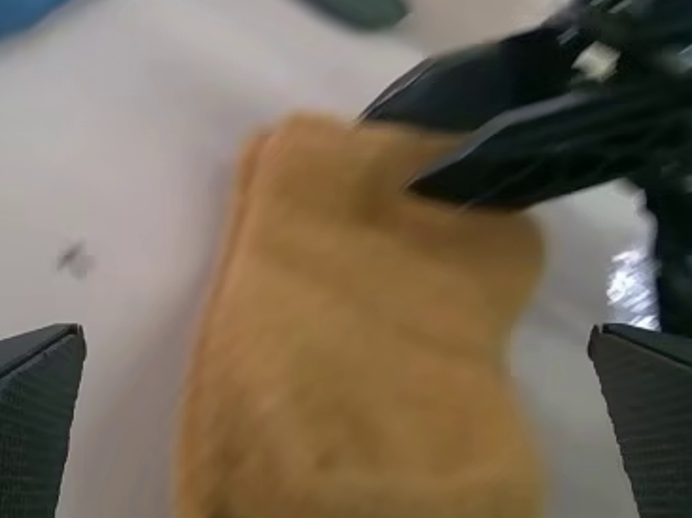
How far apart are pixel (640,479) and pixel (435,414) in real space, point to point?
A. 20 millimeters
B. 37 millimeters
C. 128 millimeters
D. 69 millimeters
D. 69 millimeters

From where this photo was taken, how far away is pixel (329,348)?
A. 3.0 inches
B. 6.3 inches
B. 6.3 inches

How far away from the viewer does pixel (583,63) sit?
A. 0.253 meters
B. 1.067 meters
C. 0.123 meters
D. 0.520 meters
A. 0.253 meters

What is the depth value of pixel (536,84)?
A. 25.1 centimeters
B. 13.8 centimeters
A. 25.1 centimeters

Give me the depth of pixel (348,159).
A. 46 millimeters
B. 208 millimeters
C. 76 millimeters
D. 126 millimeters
B. 208 millimeters

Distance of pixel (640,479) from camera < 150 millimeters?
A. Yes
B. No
A. Yes

